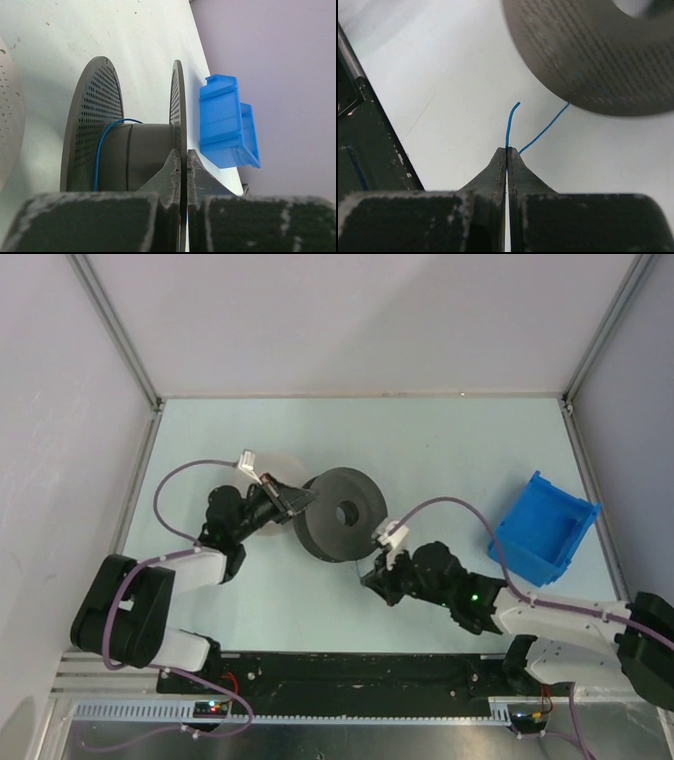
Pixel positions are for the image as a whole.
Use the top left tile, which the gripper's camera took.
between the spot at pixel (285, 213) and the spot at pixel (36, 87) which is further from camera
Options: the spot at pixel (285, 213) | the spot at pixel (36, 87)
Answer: the spot at pixel (36, 87)
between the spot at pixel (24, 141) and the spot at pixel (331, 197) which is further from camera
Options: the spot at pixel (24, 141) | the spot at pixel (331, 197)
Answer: the spot at pixel (331, 197)
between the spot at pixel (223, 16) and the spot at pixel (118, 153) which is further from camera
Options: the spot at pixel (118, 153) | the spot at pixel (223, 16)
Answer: the spot at pixel (223, 16)
